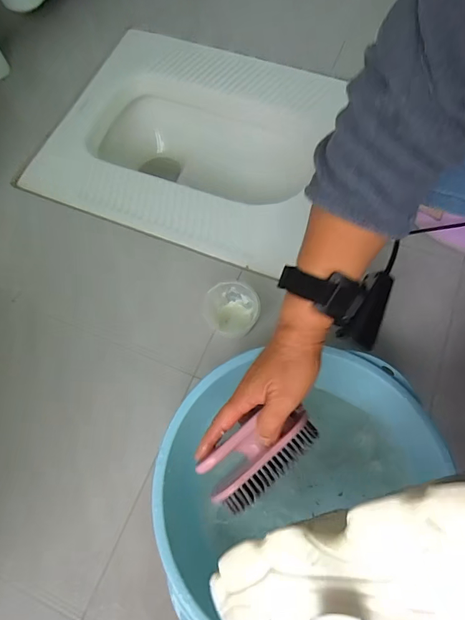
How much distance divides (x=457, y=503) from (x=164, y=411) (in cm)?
37.4

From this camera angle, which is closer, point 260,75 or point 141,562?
point 141,562

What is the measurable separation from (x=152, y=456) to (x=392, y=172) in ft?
1.374

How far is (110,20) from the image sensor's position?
2.740 ft

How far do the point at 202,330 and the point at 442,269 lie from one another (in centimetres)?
35.5

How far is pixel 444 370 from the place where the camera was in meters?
0.534

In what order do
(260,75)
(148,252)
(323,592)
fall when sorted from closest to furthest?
(323,592) → (148,252) → (260,75)

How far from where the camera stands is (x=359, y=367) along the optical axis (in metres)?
0.436

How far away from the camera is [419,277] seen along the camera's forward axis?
55.6cm

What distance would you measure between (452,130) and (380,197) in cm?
5.7

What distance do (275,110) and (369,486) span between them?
0.641 meters

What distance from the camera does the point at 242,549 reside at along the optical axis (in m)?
0.283

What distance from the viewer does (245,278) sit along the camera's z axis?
587mm

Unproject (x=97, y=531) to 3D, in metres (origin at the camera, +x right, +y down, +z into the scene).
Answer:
(-0.163, 0.267, 0.476)

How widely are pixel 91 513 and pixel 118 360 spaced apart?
0.189 m

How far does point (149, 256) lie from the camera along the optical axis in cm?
61.2

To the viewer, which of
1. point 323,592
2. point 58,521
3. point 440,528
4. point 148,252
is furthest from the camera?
point 148,252

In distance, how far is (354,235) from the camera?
0.986 ft

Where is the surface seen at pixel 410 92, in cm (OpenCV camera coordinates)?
(11.2, -13.6, 24.8)

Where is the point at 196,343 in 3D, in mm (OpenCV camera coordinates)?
(-51, 47, 550)

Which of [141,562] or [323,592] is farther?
[141,562]

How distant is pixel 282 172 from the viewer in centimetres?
79.5
